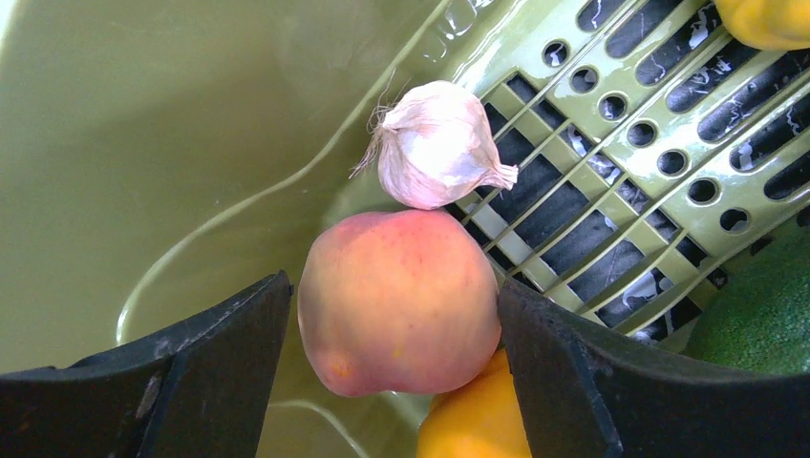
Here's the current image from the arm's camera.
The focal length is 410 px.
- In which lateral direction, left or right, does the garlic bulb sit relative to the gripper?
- right
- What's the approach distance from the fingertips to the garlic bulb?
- 30mm
